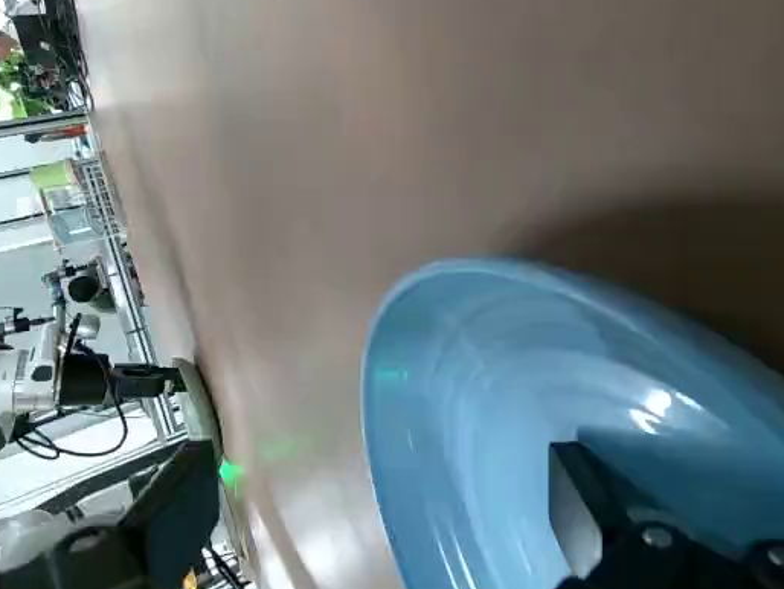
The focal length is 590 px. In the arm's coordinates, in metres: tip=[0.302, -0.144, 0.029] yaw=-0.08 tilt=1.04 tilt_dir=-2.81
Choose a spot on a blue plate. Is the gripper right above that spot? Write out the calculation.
Blue plate: pixel (499, 359)
Where the gripper would land: (478, 400)
Gap right in the image ~ 0.008 m
Gap up in the image ~ 0.020 m
Image right, in the arm's axes = (cos(yaw), sin(yaw)) = (cos(-0.08), sin(-0.08)) = (0.997, -0.080)
Image up, in the arm's axes = (-sin(yaw), cos(yaw)) = (0.080, 0.997)
Move = gap right * image right + gap up * image up = 0.008 * (0.997, -0.080) + 0.020 * (0.080, 0.997) = (0.010, 0.019) m
Goal = tip + move = (0.302, -0.144) + (0.010, 0.019) = (0.312, -0.125) m
Length of the move = sqrt(0.010**2 + 0.019**2) = 0.021 m
Lined up (within 0.02 m)? 0.021 >= 0.02, so no
